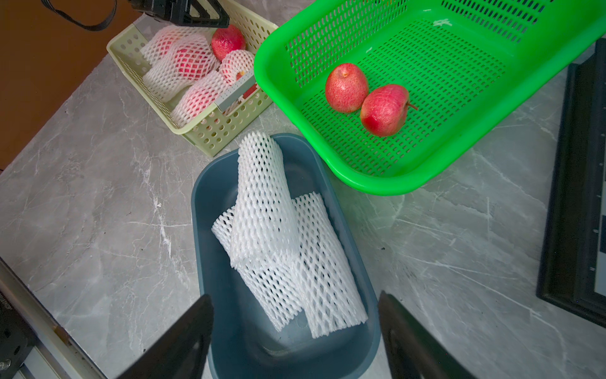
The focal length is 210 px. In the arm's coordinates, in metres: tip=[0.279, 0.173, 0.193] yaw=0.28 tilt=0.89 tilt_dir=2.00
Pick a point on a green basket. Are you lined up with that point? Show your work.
Green basket: pixel (472, 54)
Where the gripper would land if lowered straight down: (320, 294)
Offset right in the image ~ 0.248 m
Offset up in the image ~ 0.320 m
Image right, in the arm's axes = (cos(yaw), sin(yaw)) = (cos(0.28), sin(0.28)) = (0.961, 0.276)
Image up, in the arm's axes = (-sin(yaw), cos(yaw)) = (-0.276, 0.961)
Move = offset right * image right + offset up * image up = 0.248 * (0.961, 0.276) + 0.320 * (-0.276, 0.961) = (0.150, 0.376) m
Target = tip + move = (0.279, 0.173) + (0.150, 0.376) = (0.429, 0.549) m
Length of the move = sqrt(0.150**2 + 0.376**2) = 0.405 m
Lined up (within 0.02 m)? 0.405 >= 0.02, so no
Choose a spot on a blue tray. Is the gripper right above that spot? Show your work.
Blue tray: pixel (251, 351)
Where the gripper would land if lowered straight down: (320, 294)
Offset right in the image ~ -0.086 m
Offset up in the image ~ -0.060 m
Image right, in the arm's axes = (cos(yaw), sin(yaw)) = (cos(0.28), sin(0.28)) = (0.961, 0.276)
Image up, in the arm's axes = (-sin(yaw), cos(yaw)) = (-0.276, 0.961)
Move = offset right * image right + offset up * image up = -0.086 * (0.961, 0.276) + (-0.060) * (-0.276, 0.961) = (-0.066, -0.081) m
Target = tip + move = (0.279, 0.173) + (-0.066, -0.081) = (0.213, 0.092) m
Length of the move = sqrt((-0.066)**2 + (-0.081)**2) = 0.104 m
Lined up (within 0.02 m)? 0.104 >= 0.02, so no
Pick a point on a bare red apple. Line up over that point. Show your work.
Bare red apple: pixel (346, 82)
Where the gripper would land if lowered straight down: (320, 294)
Offset right in the image ~ 0.045 m
Offset up in the image ~ 0.245 m
Image right, in the arm's axes = (cos(yaw), sin(yaw)) = (cos(0.28), sin(0.28)) = (0.961, 0.276)
Image up, in the arm's axes = (-sin(yaw), cos(yaw)) = (-0.276, 0.961)
Move = offset right * image right + offset up * image up = 0.045 * (0.961, 0.276) + 0.245 * (-0.276, 0.961) = (-0.024, 0.248) m
Target = tip + move = (0.279, 0.173) + (-0.024, 0.248) = (0.255, 0.421) m
Length of the move = sqrt((-0.024)**2 + 0.248**2) = 0.249 m
Lined up before moving (within 0.02 m)? 0.249 >= 0.02, so no
